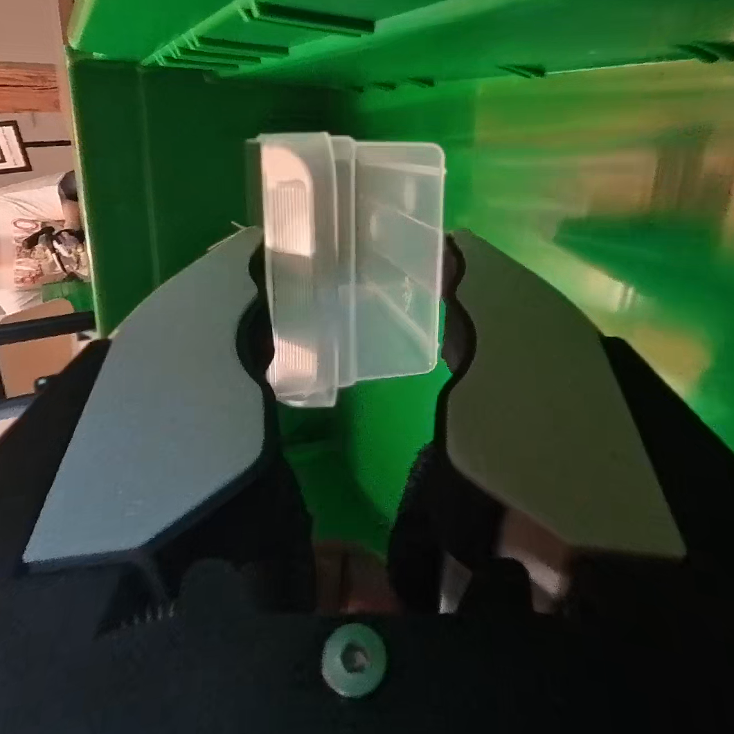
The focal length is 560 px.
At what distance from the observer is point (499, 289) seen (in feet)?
0.338

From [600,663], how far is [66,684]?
0.046 meters

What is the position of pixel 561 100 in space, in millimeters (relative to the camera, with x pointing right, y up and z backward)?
(47, 66, -127)

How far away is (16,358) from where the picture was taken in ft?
5.570

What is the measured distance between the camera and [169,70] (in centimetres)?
20.2

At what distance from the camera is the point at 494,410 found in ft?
0.267

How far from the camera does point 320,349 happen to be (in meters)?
0.116

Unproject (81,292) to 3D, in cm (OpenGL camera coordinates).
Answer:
(-101.9, 29.4, -194.7)

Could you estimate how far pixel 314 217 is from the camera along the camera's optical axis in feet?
0.337

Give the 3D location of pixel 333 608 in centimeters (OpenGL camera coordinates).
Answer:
(-1.0, -6.7, -17.9)

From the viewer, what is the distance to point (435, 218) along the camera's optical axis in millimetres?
111

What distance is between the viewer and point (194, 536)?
0.069 m

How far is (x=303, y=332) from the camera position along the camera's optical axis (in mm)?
114
